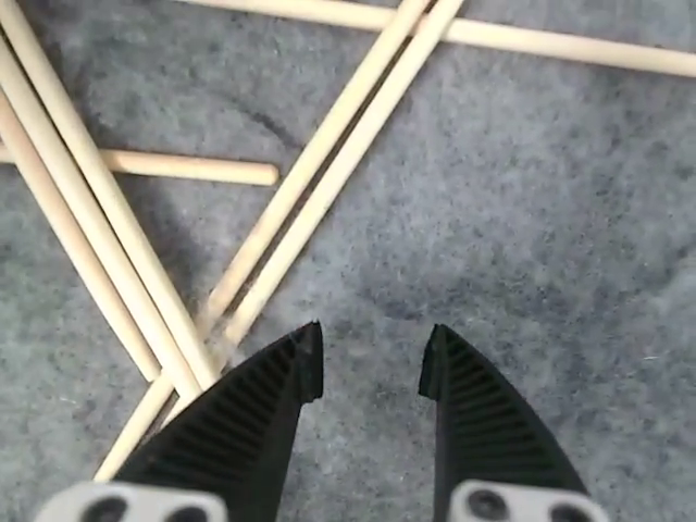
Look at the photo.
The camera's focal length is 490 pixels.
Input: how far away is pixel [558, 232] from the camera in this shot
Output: 142 millimeters
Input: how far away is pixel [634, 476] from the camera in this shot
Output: 151 millimeters
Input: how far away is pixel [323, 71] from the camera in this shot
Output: 133 millimeters
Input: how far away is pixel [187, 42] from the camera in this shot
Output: 129 millimeters
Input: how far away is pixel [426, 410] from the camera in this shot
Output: 145 millimeters
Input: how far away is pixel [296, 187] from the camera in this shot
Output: 129 millimeters
